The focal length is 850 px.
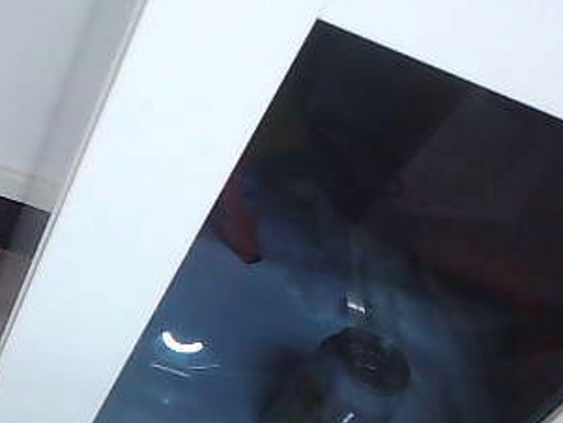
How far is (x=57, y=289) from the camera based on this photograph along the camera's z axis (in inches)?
19.58

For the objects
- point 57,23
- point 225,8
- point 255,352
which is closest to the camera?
point 225,8

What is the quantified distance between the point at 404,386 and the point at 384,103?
0.708 feet

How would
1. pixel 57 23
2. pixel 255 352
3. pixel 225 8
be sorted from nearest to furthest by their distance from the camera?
pixel 225 8, pixel 255 352, pixel 57 23

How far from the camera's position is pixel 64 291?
49.9 centimetres

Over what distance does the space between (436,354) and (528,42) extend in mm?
215

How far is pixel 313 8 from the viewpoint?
389 millimetres

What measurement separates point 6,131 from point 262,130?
3.097 feet

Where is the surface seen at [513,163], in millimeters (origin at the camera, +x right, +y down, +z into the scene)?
(117, -24, 446)

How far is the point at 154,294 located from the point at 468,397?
216mm

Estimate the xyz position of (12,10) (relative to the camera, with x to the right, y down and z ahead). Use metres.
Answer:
(-0.373, -0.279, 1.145)

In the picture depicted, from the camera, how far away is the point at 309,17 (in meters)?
0.392

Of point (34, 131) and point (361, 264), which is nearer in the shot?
point (361, 264)

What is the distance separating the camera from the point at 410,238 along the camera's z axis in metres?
0.480

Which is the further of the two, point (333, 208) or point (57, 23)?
point (57, 23)

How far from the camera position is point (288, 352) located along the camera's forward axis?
54.3 cm

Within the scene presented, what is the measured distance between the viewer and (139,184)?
0.449 m

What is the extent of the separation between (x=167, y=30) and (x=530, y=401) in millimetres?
338

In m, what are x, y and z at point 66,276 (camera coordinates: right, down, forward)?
(-0.127, 0.038, 0.490)

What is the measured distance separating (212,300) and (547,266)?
0.627ft

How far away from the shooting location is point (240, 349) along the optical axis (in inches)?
21.31

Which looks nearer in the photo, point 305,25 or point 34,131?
point 305,25

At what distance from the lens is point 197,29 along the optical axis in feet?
1.291
